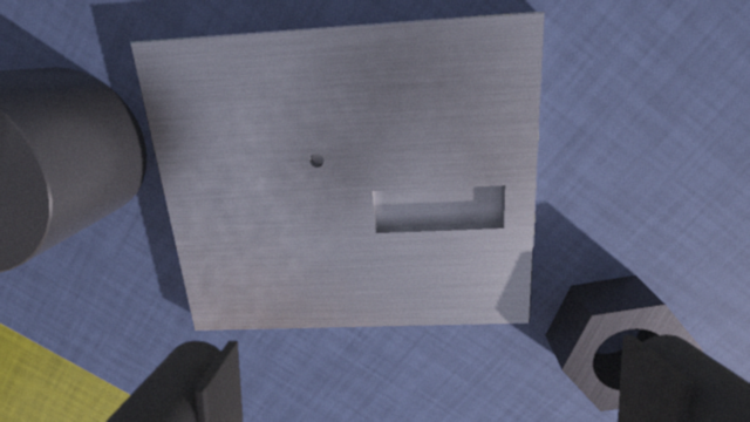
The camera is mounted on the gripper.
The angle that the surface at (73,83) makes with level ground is 90°.
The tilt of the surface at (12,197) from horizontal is 0°.
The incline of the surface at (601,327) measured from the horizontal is 0°.
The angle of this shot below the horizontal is 70°.
